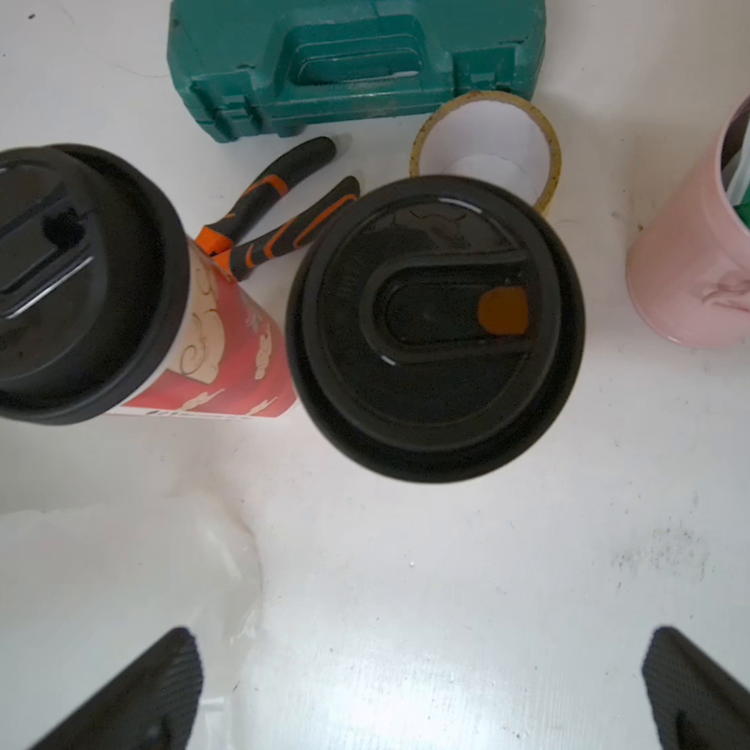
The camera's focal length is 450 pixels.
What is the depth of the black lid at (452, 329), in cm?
12.8
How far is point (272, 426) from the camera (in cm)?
31.0
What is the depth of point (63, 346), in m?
0.13
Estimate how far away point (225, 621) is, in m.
0.29
